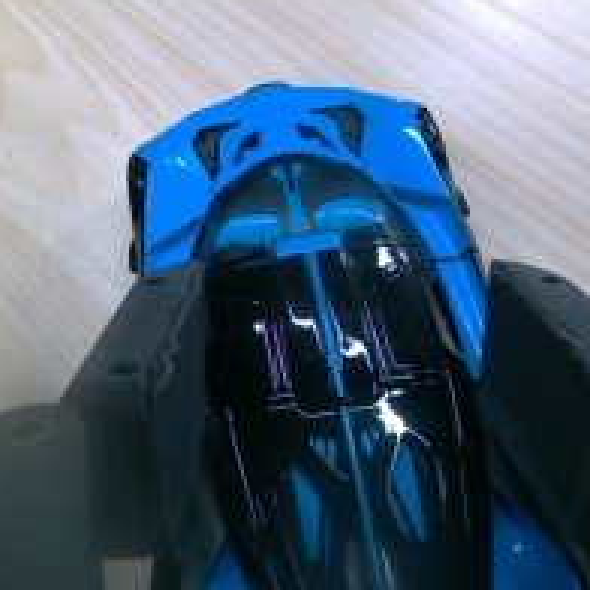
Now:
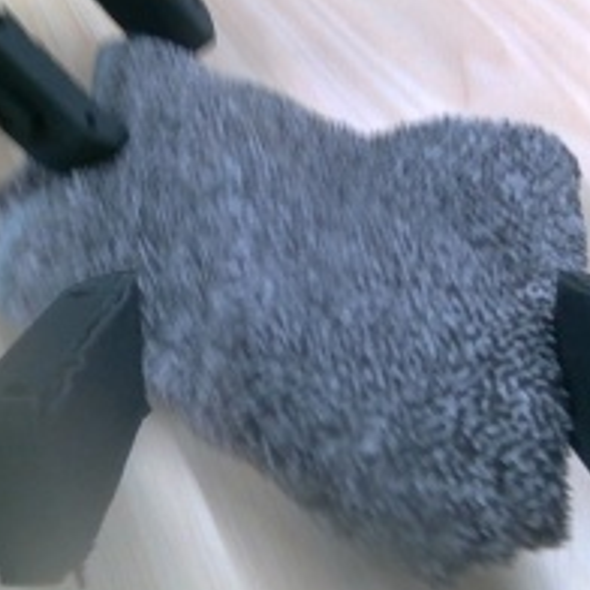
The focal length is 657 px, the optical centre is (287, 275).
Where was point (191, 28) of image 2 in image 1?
moved
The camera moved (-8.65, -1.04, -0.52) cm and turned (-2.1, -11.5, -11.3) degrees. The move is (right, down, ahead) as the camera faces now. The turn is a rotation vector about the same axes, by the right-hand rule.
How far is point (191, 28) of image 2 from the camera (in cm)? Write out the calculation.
Same point in image 1: it moved, so can't triangulate
Depth by eye ≈ 18.0 cm
